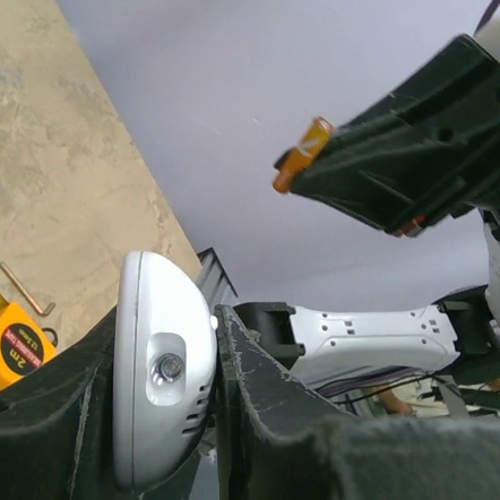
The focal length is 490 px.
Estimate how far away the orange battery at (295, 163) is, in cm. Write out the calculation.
Physical size ≈ 4.2 cm
Edge pixels: (276, 190), (327, 121)
Size in the image = √((327 − 276)² + (190 − 121)²) = 86 px
Distance = focal length × physical size / size in the image = 490 × 4.2 / 86 = 23.9 cm
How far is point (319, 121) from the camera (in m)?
0.229
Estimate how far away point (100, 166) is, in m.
0.619
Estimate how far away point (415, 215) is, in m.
0.275
